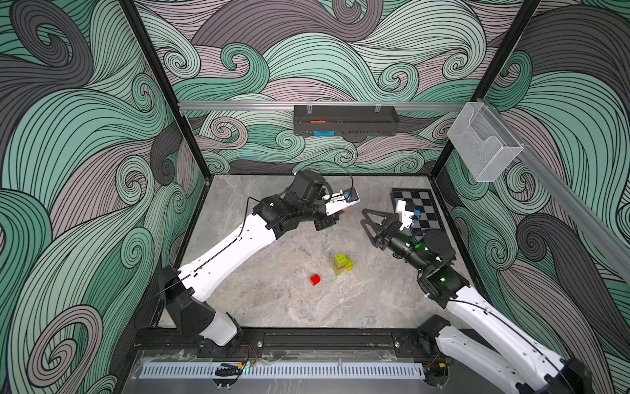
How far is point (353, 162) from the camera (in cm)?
123.2
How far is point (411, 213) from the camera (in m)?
0.65
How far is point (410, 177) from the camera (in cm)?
123.8
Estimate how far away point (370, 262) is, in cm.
93.0
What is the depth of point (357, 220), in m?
1.05
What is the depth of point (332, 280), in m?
0.89
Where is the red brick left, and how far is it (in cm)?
(315, 279), 86.5 cm
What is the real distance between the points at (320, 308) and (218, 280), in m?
0.49
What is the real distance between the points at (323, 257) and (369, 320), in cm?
27.1
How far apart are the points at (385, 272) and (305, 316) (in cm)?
33.7
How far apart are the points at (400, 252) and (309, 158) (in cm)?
71.8
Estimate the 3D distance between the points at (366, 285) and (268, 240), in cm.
54.3
